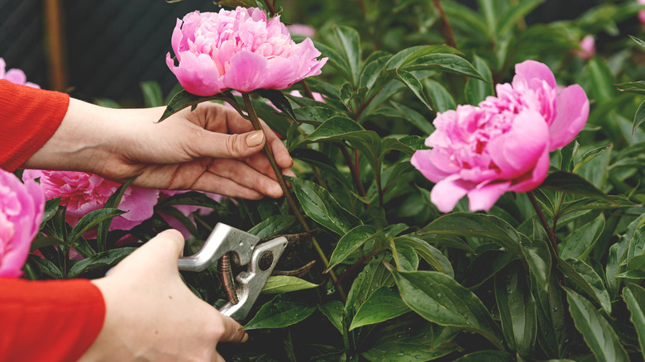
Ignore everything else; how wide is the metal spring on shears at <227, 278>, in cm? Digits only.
1
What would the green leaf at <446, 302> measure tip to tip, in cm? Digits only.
10
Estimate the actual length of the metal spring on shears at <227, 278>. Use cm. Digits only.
4
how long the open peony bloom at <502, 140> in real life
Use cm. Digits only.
12
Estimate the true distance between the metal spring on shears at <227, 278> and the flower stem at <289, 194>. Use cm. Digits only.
9
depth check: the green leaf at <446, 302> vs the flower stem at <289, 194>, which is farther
flower stem
